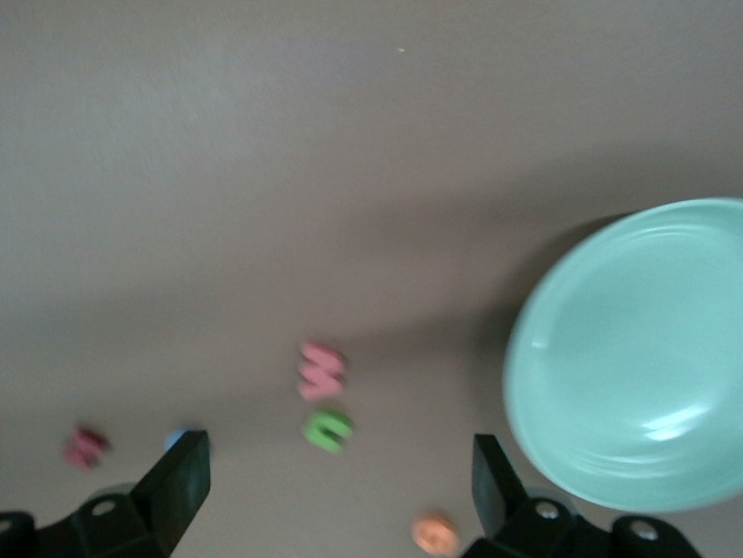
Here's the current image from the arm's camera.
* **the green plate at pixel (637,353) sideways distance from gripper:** Right: 176 mm
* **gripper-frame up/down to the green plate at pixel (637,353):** Up: 1 mm
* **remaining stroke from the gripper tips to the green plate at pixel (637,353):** 112 mm
